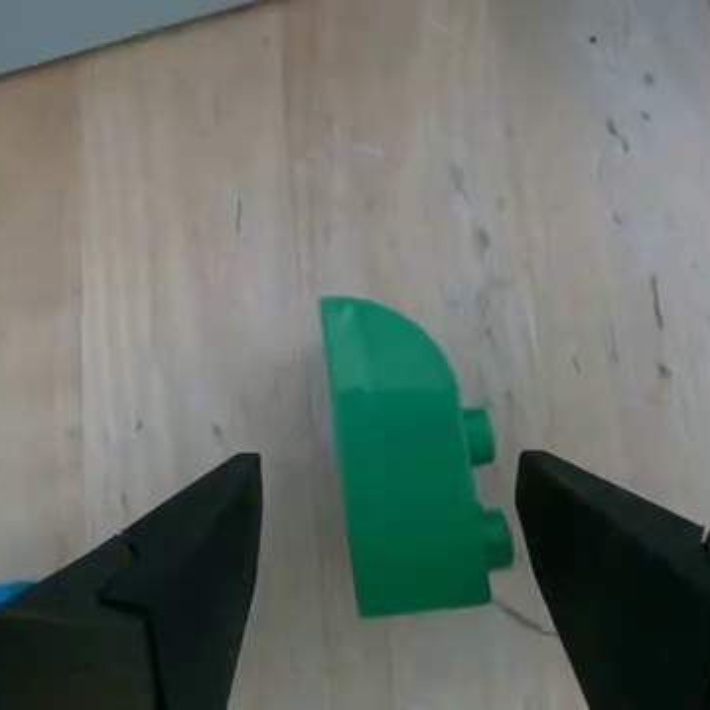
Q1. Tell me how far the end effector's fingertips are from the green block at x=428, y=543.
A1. That's about 1.6 centimeters.

